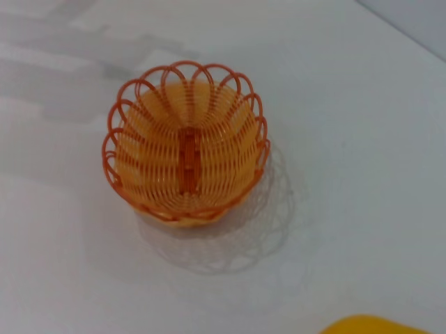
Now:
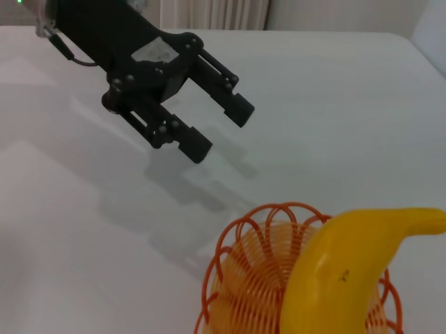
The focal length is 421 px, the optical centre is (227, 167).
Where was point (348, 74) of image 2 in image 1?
out of view
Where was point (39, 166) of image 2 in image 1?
out of view
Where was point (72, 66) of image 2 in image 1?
out of view
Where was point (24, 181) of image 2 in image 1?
out of view
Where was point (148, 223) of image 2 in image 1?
[68, 114]
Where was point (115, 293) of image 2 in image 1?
[47, 161]
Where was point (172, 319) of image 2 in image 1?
[97, 168]
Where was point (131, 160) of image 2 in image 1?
[46, 77]
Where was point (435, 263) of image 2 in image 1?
[307, 98]
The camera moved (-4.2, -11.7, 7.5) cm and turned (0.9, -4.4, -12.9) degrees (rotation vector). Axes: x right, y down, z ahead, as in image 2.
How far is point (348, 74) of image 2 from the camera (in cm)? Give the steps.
Same point in image 1: out of view, so can't triangulate
Estimated depth ≈ 53.9 cm
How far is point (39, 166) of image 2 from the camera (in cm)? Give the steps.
Same point in image 1: out of view, so can't triangulate
Estimated depth ≈ 36.7 cm
